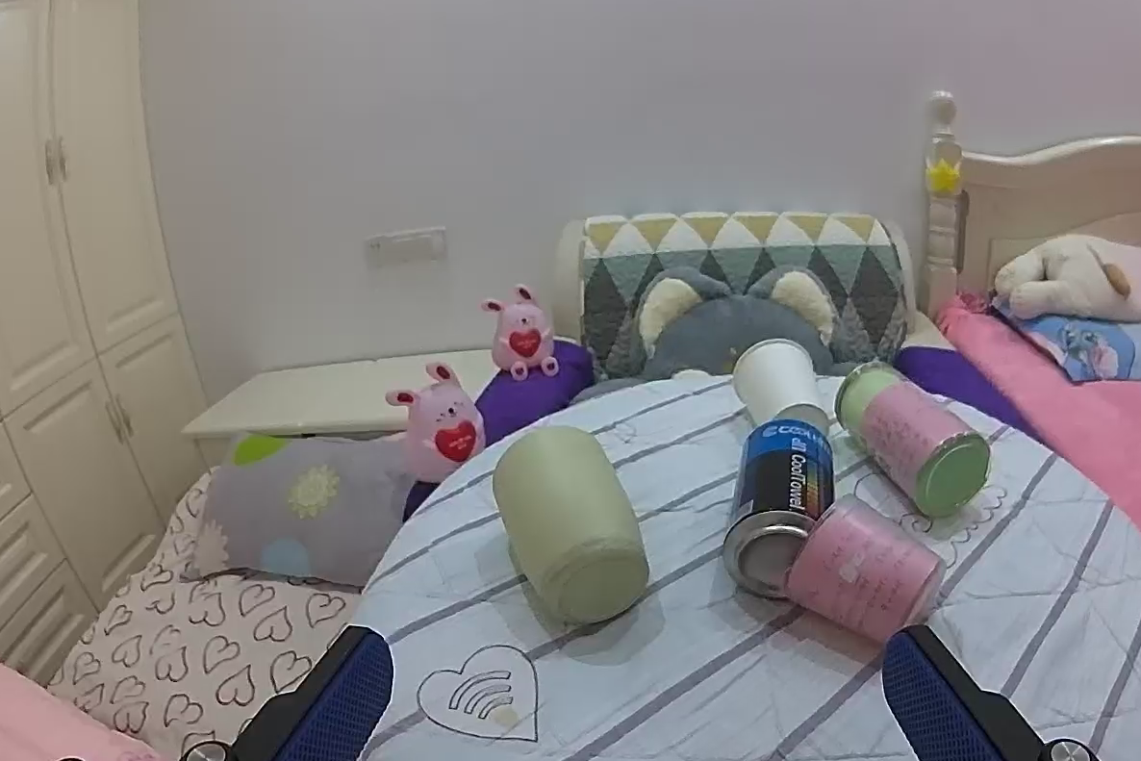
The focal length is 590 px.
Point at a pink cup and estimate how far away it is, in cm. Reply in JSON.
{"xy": [857, 571], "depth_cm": 27.6}
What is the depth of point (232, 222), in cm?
132.8
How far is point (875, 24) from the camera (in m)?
0.937
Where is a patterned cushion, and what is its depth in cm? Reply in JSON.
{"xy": [851, 254], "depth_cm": 109.0}
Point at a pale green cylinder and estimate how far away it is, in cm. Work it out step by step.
Position in the image: (574, 532)
Opposite edges: (510, 544), (630, 504)
Size in the image = √((630 − 510)² + (544 − 504)²) = 126 px
True size ≈ 7.1 cm
Depth = focal length × true size ÷ size in the image = 590 × 7.1 ÷ 126 = 33.2 cm
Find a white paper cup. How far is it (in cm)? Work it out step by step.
Position in the image: (772, 376)
Opposite edges: (743, 402), (816, 379)
Size in the image = √((816 − 743)² + (402 − 379)²) = 77 px
True size ≈ 6.3 cm
Depth = focal length × true size ÷ size in the image = 590 × 6.3 ÷ 77 = 48.3 cm
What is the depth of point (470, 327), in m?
1.450
